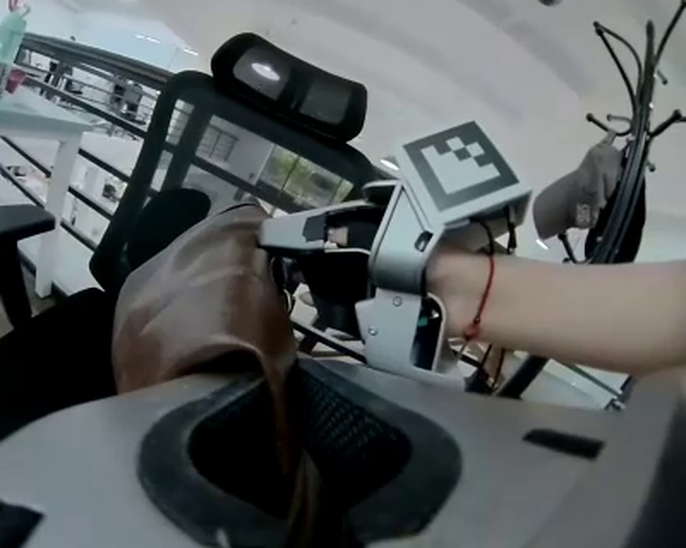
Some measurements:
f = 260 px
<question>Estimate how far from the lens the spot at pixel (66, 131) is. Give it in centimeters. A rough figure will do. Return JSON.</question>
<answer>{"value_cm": 40}</answer>
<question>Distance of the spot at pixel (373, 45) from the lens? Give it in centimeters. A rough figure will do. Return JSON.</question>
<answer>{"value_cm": 306}</answer>
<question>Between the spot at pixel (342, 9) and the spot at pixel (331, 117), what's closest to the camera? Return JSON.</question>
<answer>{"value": "spot at pixel (331, 117)"}</answer>
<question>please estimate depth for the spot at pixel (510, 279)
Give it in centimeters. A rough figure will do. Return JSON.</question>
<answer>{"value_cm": 14}</answer>
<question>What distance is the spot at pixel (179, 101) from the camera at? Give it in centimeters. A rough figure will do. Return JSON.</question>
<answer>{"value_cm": 39}</answer>
